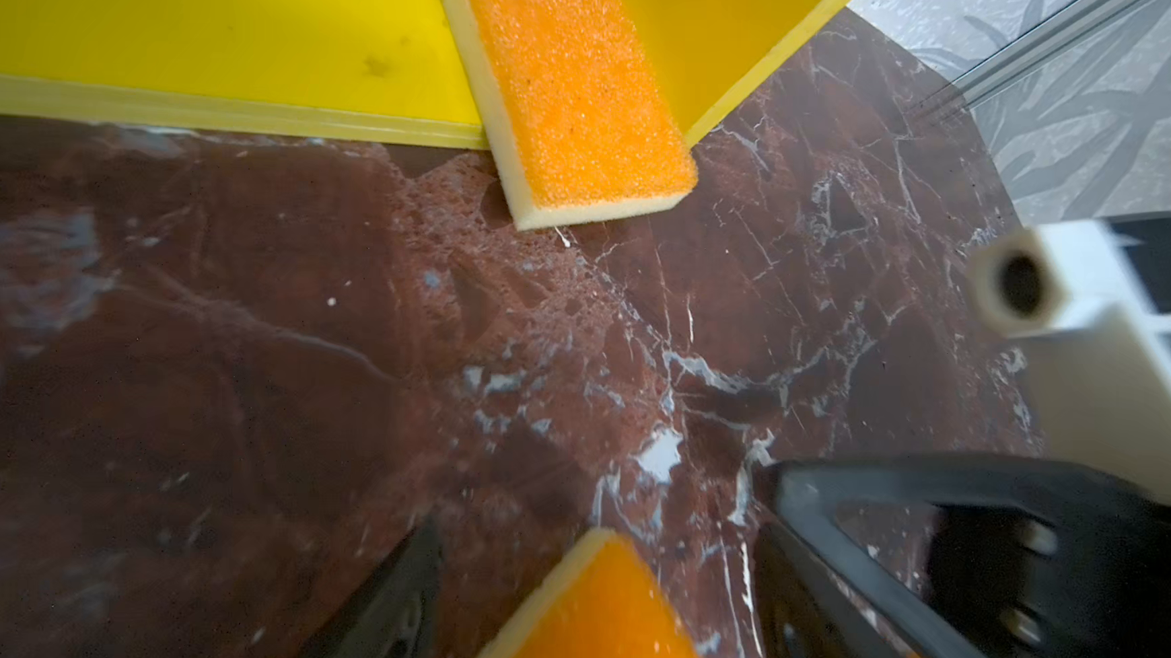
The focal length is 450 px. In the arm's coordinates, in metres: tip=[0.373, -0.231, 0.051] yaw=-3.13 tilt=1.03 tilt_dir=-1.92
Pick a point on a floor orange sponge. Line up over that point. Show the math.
Floor orange sponge: pixel (589, 631)
Going straight down, the gripper lands at: (517, 549)
Error right in the image: about 0.013 m
Error up in the image: about -0.016 m
Image right, in the arm's axes = (cos(yaw), sin(yaw)) = (cos(-3.13), sin(-3.13)) = (-1.000, -0.012)
Image up, in the arm's axes = (-sin(yaw), cos(yaw)) = (0.012, -1.000)
Move = error right * image right + error up * image up = 0.013 * (-1.000, -0.012) + (-0.016) * (0.012, -1.000) = (-0.013, 0.016) m
Goal = tip + move = (0.373, -0.231) + (-0.013, 0.016) = (0.360, -0.215) m
Length of the move = sqrt((-0.013)^2 + 0.016^2) = 0.021 m
Already lined up (within 0.02 m)? 0.021 >= 0.02, so no
